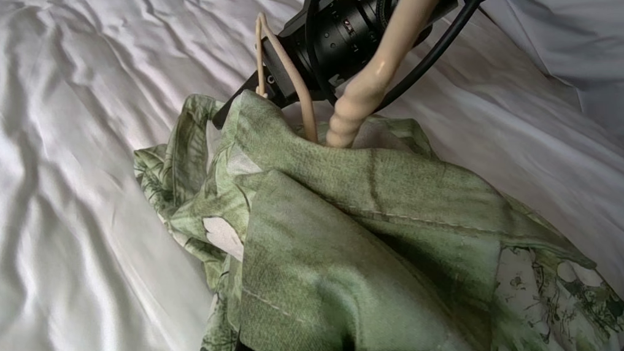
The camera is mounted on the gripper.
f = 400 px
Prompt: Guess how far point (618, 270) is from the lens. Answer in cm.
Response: 47.4 cm

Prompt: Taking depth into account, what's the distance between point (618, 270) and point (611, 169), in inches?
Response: 5.6 in

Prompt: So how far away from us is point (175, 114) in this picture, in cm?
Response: 40.1 cm

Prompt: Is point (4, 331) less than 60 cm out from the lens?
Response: yes

